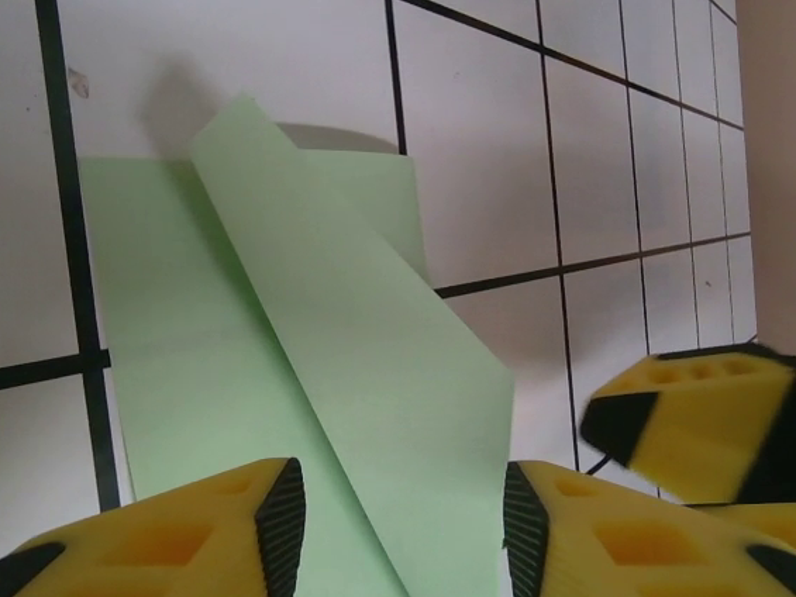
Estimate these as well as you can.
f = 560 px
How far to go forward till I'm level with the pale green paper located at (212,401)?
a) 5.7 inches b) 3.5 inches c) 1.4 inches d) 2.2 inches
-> c) 1.4 inches
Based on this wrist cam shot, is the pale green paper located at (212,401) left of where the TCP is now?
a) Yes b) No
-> a) Yes
